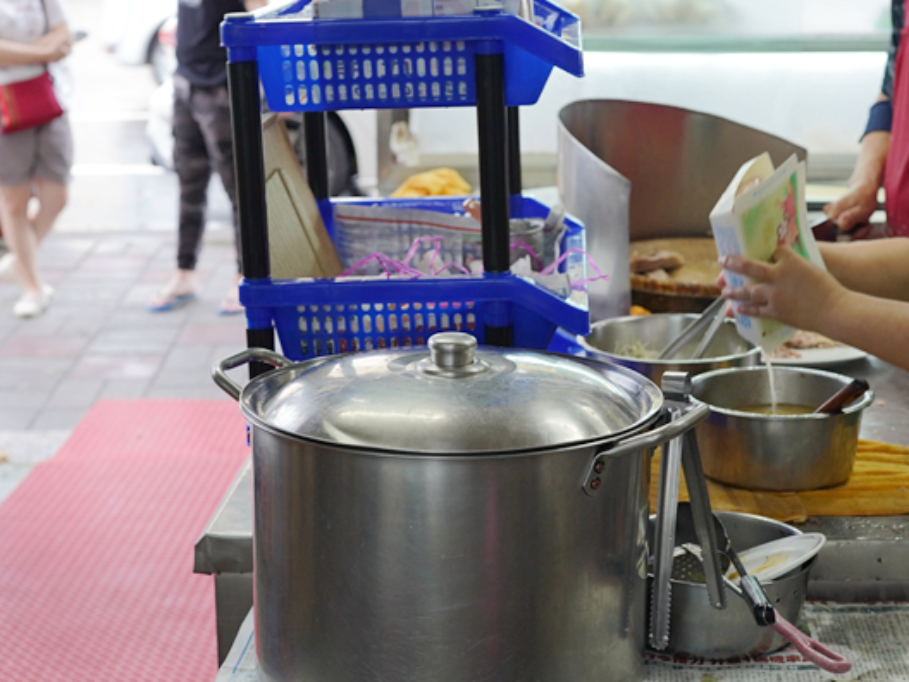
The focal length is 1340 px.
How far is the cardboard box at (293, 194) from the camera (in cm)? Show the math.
Edges: (279, 116), (290, 279)
Real size ≈ 23.9 cm
Apparent size = √((290 - 279)² + (279 - 116)²) = 163 px
Distance from the camera = focal length · real size / apparent size = 1340 · 23.9 / 163 = 196.5 cm
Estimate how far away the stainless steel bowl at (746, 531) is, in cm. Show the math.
Edges: (742, 512), (742, 658)
Real size ≈ 15.9 cm
Apparent size = 658 - 512 = 146 px
Distance from the camera = focal length · real size / apparent size = 1340 · 15.9 / 146 = 145.9 cm
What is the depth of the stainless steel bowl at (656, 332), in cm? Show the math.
Edges: (587, 354), (746, 341)
Real size ≈ 27.0 cm
Apparent size = √((746 - 587)² + (354 - 341)²) = 160 px
Distance from the camera = focal length · real size / apparent size = 1340 · 27.0 / 160 = 226.1 cm
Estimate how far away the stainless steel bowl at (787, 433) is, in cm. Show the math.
Edges: (689, 393), (873, 393)
Real size ≈ 24.9 cm
Apparent size = 873 - 689 = 184 px
Distance from the camera = focal length · real size / apparent size = 1340 · 24.9 / 184 = 181.3 cm
